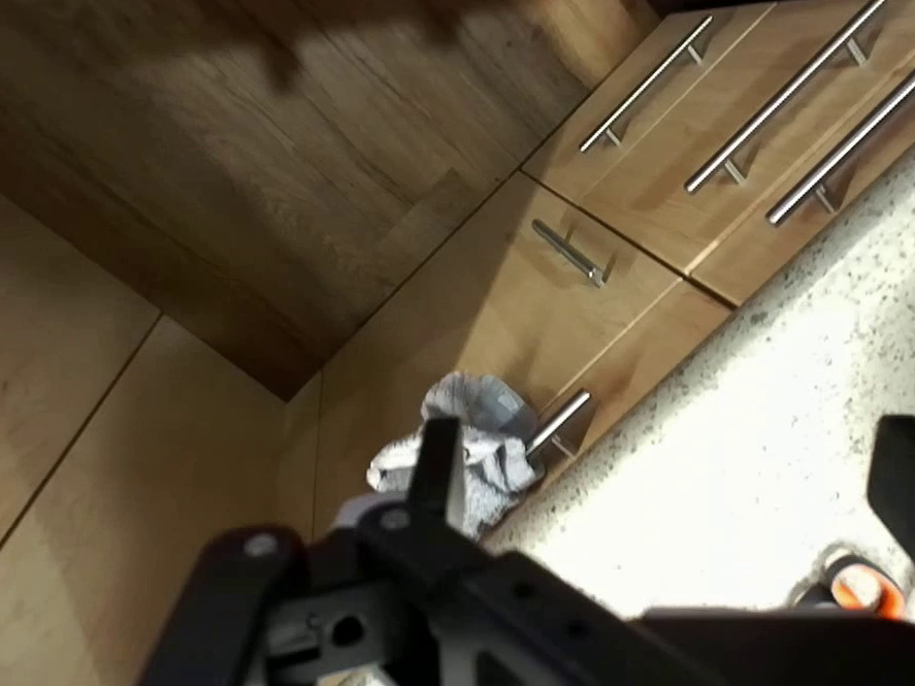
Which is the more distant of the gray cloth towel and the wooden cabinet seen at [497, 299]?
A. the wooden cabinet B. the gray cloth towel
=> A
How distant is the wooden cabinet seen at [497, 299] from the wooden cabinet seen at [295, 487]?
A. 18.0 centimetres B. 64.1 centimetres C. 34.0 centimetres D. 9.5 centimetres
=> C
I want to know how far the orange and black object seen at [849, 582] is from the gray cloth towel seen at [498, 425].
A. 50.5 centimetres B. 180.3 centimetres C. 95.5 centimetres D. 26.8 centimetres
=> D
